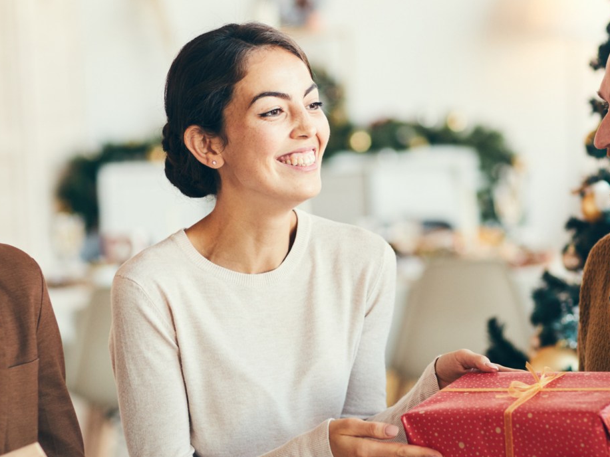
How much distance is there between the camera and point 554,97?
6.83m

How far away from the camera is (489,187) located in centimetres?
641

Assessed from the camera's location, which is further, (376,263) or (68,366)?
(68,366)

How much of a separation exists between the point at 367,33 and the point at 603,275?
551 cm

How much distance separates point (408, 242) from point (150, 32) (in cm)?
348

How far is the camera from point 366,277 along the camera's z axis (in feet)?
5.82

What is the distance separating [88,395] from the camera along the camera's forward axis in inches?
147

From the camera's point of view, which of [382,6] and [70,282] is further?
[382,6]

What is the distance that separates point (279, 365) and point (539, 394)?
56 centimetres

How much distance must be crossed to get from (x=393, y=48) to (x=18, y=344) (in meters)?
5.84

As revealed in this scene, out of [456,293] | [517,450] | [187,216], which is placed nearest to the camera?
[517,450]

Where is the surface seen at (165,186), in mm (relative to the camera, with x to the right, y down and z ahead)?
(-962, -288, 6272)

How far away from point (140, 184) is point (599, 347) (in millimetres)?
5123

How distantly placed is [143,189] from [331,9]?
2.05 metres

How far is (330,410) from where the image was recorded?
175 centimetres

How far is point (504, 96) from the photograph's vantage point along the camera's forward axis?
687 centimetres

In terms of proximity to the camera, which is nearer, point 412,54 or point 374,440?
point 374,440

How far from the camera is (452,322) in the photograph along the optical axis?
372 centimetres

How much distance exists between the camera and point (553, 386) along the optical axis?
1.34m

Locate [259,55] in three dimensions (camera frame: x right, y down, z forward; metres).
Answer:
(-0.09, -0.33, 1.73)

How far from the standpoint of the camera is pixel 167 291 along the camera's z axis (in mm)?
1656

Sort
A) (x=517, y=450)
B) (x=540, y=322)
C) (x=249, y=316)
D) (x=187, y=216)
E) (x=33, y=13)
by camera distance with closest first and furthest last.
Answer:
(x=517, y=450)
(x=249, y=316)
(x=540, y=322)
(x=187, y=216)
(x=33, y=13)

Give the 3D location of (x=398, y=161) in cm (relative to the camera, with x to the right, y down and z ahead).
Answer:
(65, -46, 625)
